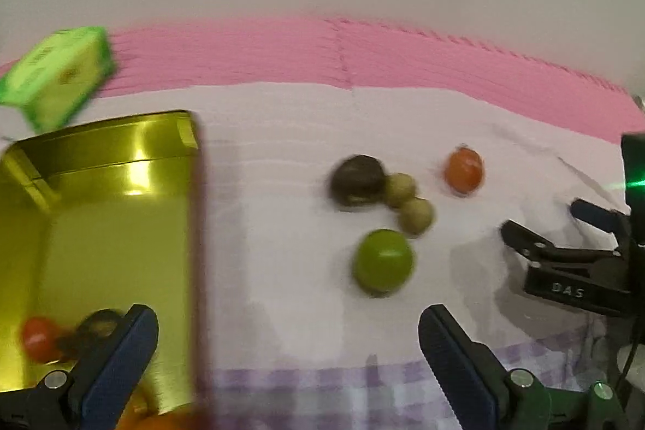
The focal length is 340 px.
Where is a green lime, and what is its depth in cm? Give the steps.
Pixel: (386, 257)
Endpoints: (359, 284), (406, 238)
Size in the image = √((406 - 359)² + (284 - 238)²) = 66 px
Real size ≈ 3.8 cm
Distance = focal length · real size / size in the image = 340 · 3.8 / 66 = 19.6 cm
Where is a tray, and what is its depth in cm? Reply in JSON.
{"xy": [88, 220], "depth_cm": 21.9}
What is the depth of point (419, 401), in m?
0.164
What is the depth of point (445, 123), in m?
0.284
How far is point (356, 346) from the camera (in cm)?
18.3
